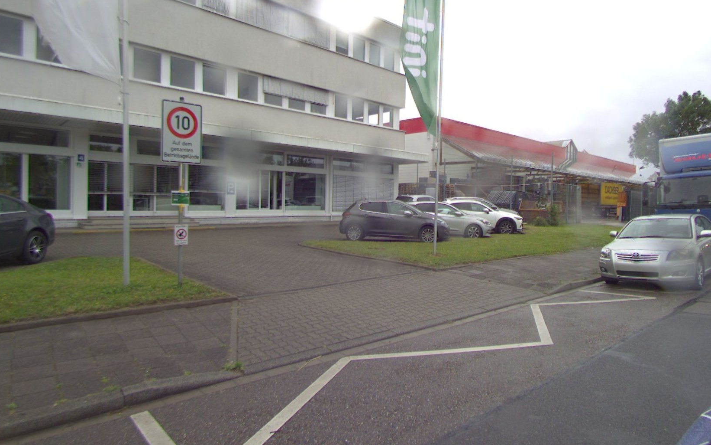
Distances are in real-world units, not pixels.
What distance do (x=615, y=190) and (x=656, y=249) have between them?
1800 inches

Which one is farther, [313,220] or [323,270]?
[313,220]

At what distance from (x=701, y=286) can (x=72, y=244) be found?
15071 millimetres

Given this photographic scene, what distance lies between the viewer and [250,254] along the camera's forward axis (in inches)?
437

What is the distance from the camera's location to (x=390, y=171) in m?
28.3

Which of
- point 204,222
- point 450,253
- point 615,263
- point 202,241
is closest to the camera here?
point 615,263

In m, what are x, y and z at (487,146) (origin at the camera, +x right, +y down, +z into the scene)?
(14.43, -7.93, 46.14)

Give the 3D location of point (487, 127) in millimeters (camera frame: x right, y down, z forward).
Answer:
(14091, -9742, 44917)

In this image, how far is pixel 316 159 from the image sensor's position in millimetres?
24480

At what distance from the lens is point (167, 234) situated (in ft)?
49.4

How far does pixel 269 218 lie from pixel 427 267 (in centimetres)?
1373

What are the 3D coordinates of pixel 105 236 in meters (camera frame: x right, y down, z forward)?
(-8.11, 0.42, 14.28)

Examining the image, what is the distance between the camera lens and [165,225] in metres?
17.8

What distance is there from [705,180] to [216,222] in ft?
60.9

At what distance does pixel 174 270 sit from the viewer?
8.37 m

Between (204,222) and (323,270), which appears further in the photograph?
(204,222)

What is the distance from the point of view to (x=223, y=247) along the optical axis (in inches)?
486

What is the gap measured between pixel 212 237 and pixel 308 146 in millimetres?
7972

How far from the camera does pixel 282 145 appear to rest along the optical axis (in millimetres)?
20452

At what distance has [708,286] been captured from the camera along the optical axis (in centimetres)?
826

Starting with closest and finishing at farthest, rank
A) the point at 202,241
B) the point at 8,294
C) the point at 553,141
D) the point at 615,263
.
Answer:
the point at 8,294 < the point at 615,263 < the point at 202,241 < the point at 553,141

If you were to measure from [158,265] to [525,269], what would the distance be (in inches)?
311

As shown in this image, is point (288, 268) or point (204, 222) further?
point (204, 222)
